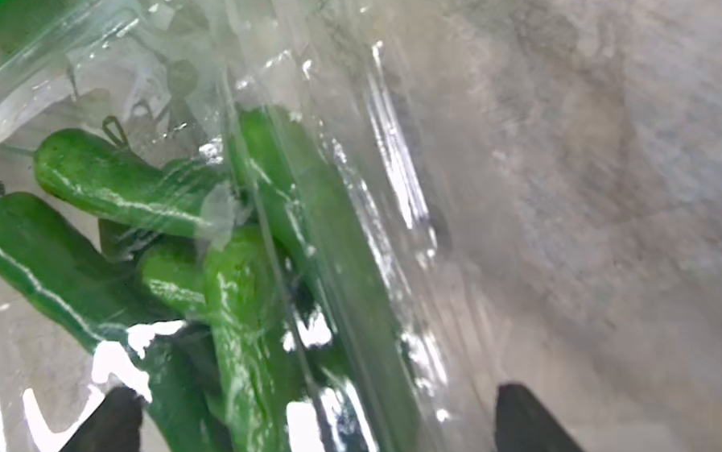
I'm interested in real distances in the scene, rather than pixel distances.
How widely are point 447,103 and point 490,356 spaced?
0.224 feet

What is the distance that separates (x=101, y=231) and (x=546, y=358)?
134 mm

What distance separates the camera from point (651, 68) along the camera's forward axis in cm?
14.5

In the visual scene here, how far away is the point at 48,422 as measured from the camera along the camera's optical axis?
8.90 inches

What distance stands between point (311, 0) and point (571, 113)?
90 mm

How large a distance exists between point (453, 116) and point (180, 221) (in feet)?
0.278

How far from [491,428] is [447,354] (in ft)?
0.067

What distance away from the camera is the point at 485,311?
164 millimetres

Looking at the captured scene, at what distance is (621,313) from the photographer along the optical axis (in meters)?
0.152

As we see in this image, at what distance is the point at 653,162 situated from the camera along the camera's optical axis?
147 millimetres

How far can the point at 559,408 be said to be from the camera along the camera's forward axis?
0.159 meters

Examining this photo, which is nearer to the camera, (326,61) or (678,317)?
(678,317)

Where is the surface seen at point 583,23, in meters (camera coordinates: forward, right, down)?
(0.150, 0.062, -0.054)

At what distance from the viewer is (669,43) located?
144 mm

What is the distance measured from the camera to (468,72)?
0.529 feet

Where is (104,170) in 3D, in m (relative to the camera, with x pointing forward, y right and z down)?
(0.153, -0.076, -0.016)

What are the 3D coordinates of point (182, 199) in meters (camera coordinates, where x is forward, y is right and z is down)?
(0.147, -0.050, -0.008)

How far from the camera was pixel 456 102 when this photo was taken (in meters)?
0.163

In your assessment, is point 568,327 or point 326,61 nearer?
point 568,327

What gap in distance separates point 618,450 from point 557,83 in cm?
8.9

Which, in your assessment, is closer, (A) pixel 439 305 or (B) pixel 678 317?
(B) pixel 678 317
